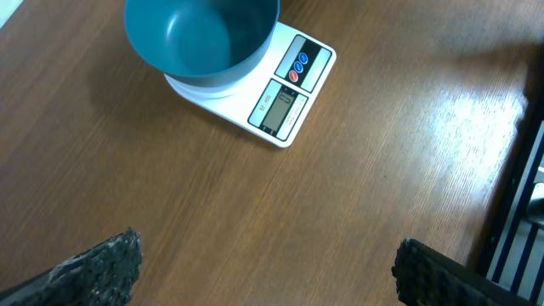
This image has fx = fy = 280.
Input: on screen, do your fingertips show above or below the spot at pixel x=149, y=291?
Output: above
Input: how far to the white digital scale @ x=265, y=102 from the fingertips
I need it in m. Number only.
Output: 0.277
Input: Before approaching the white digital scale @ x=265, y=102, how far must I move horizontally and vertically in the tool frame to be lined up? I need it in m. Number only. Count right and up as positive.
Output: -0.009, -0.025
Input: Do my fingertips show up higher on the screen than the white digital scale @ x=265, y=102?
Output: no
